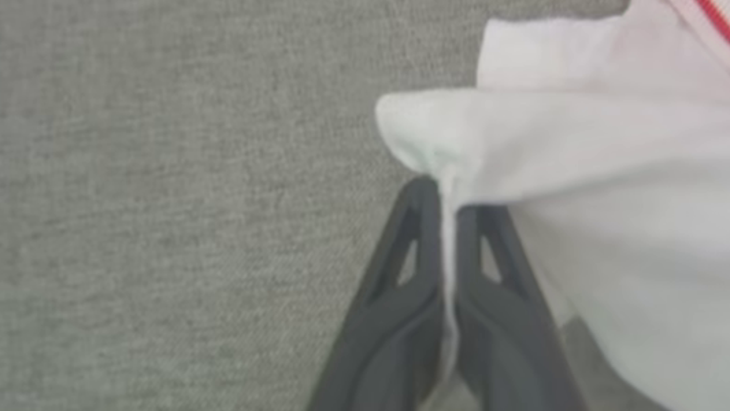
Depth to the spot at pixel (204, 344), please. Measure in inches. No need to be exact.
Roughly 6 inches.

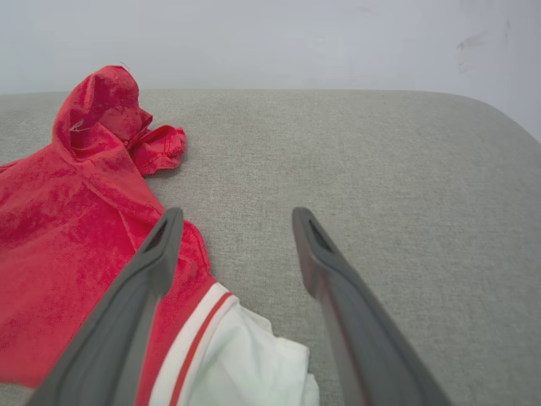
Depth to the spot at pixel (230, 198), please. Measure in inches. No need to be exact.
Roughly 9 inches.

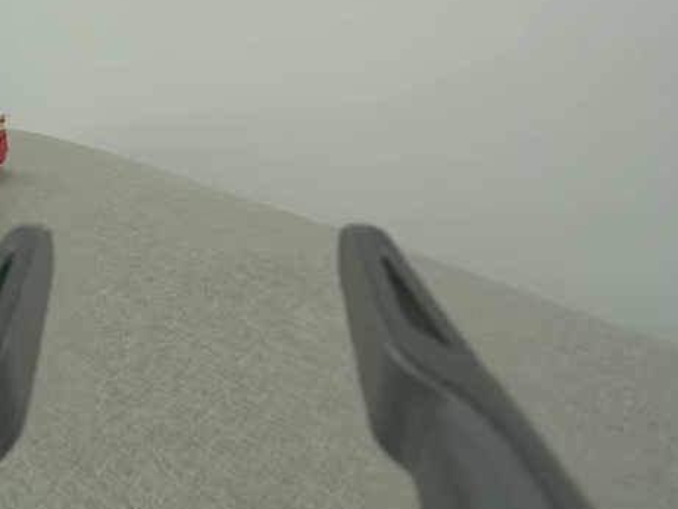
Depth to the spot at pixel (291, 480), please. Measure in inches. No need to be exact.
Roughly 11 inches.

